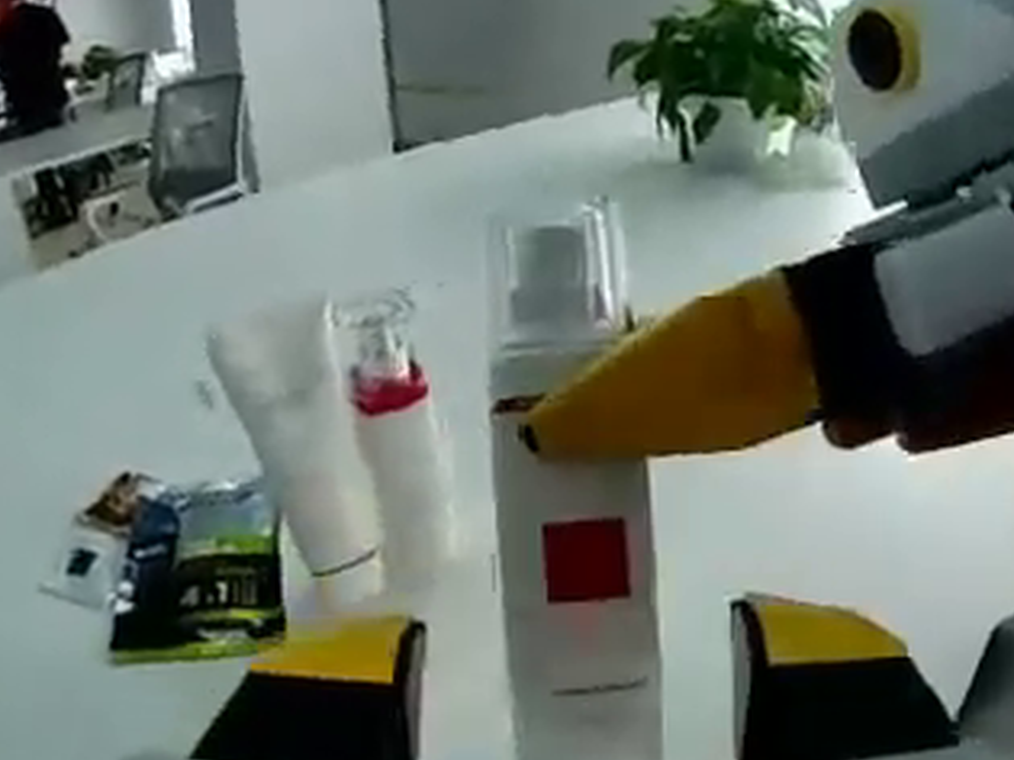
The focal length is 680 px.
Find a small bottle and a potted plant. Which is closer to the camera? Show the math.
Small bottle: at (571, 520), depth ≈ 11.4 cm
Potted plant: at (729, 69), depth ≈ 96.3 cm
Depths: 11.4 < 96.3
Closer to the camera: small bottle
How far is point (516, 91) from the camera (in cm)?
333.6
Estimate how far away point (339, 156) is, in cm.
295.2
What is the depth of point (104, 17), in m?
4.768
